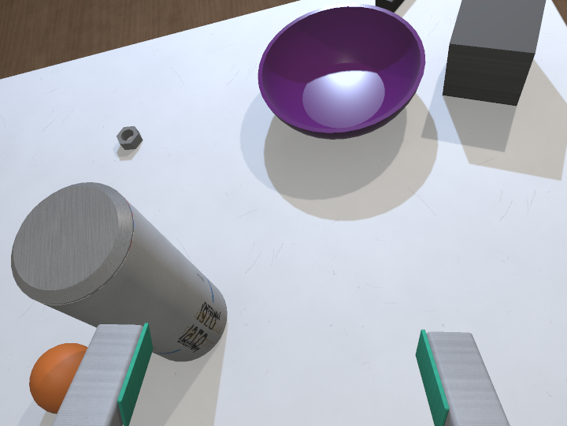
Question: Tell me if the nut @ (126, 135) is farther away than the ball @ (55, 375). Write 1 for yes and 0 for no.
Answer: 1

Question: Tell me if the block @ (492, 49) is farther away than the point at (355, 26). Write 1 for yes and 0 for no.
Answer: 0

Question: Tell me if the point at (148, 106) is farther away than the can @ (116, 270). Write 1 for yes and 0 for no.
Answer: 1

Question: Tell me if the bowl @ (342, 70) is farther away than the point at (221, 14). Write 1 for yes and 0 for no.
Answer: 0

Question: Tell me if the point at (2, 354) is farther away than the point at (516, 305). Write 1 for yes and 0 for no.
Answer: 1

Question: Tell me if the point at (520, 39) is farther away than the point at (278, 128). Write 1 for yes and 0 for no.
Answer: 0

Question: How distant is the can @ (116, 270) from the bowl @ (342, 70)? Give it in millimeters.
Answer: 250 mm

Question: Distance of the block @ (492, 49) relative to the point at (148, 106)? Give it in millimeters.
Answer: 259 mm

